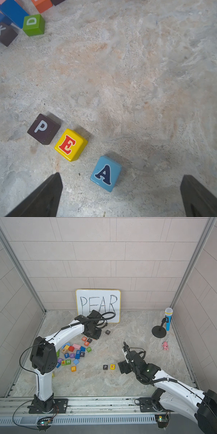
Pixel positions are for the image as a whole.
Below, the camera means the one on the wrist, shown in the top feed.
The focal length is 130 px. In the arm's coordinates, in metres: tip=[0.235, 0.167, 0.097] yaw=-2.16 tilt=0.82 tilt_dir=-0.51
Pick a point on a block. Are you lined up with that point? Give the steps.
Block: at (106, 173)
Where the gripper would land if it went straight down: (127, 169)
Gap right in the picture ≈ -0.024 m
Gap up in the picture ≈ -0.003 m
Picture right, in the arm's axes = (cos(yaw), sin(yaw)) = (cos(-2.16), sin(-2.16)) = (-0.556, -0.831)
Picture up, in the arm's axes = (-sin(yaw), cos(yaw)) = (0.831, -0.556)
Move = gap right * picture right + gap up * picture up = -0.024 * (-0.556, -0.831) + (-0.003) * (0.831, -0.556) = (0.011, 0.022) m
New position = tip + move = (0.235, 0.167) + (0.011, 0.022) = (0.246, 0.189) m
Distance to move = sqrt(0.011^2 + 0.022^2) = 0.025 m
Lined up (within 0.02 m)? 0.025 >= 0.02, so no
